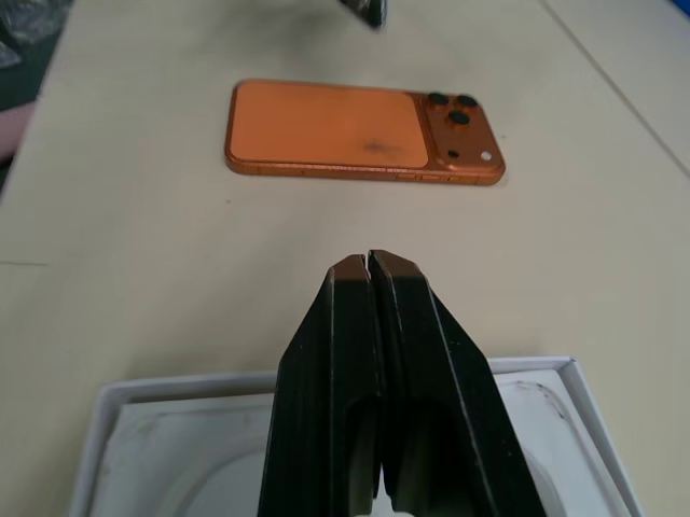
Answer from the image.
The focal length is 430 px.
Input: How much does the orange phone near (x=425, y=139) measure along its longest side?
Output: Approximately 16 centimeters.
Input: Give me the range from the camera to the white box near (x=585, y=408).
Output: Somewhere near 17 centimeters.
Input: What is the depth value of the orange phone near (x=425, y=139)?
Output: The depth is 26 centimeters.
